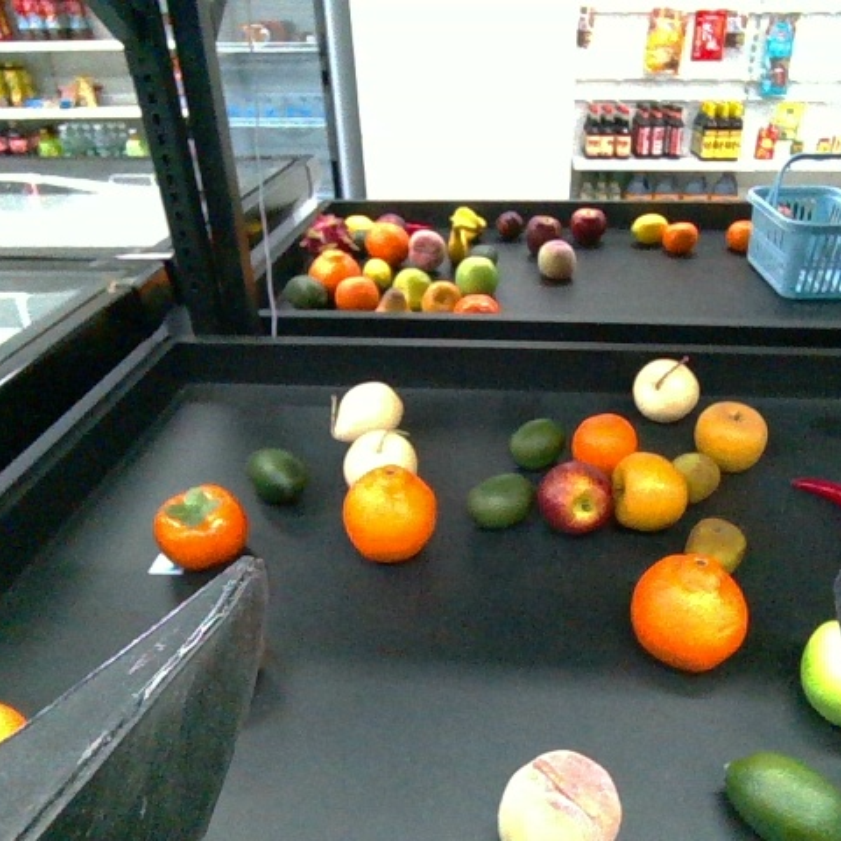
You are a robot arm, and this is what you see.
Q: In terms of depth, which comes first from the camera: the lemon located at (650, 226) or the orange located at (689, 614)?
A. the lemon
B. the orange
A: B. the orange
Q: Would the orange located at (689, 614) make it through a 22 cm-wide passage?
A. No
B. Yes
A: B. Yes
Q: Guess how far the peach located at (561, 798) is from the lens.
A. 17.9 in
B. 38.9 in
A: A. 17.9 in
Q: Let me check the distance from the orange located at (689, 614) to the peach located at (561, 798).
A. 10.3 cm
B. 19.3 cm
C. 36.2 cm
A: B. 19.3 cm
